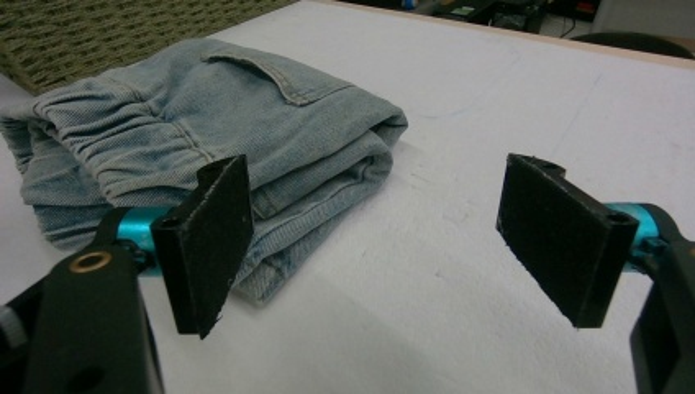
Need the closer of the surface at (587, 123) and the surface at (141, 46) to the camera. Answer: the surface at (587, 123)
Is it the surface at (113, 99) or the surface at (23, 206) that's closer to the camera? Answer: the surface at (113, 99)
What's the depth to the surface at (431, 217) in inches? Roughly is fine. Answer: 8 inches
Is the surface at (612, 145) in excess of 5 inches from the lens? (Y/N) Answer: Y
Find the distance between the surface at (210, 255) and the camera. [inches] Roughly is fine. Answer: 3 inches
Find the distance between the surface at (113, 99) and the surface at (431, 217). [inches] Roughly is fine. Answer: 7 inches
